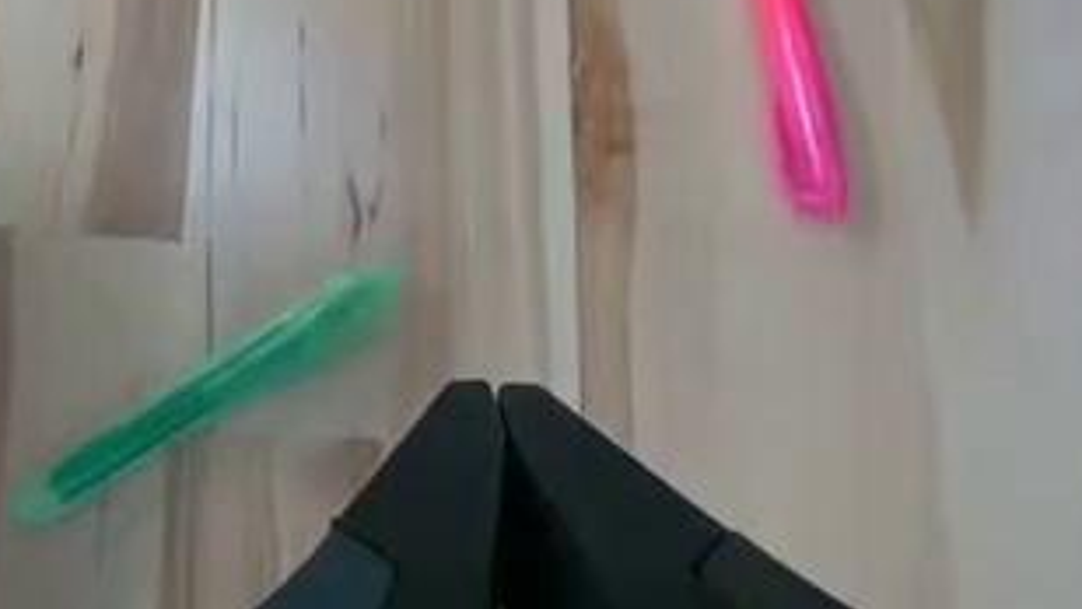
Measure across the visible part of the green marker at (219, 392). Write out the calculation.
Physical size ≈ 9.0 cm
Edge pixels: (19, 517), (397, 282)
Apparent size = √((397 - 19)² + (517 - 282)²) = 445 px
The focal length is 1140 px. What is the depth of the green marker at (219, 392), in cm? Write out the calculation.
Depth = focal length × physical size / apparent size = 1140 × 9.0 / 445 = 23.1 cm
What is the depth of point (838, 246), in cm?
27.2
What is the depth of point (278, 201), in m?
0.247
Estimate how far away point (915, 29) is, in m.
0.297
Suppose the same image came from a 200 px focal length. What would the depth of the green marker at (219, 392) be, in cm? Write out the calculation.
Depth = focal length × physical size / apparent size = 200 × 9.0 / 445 = 4.0 cm
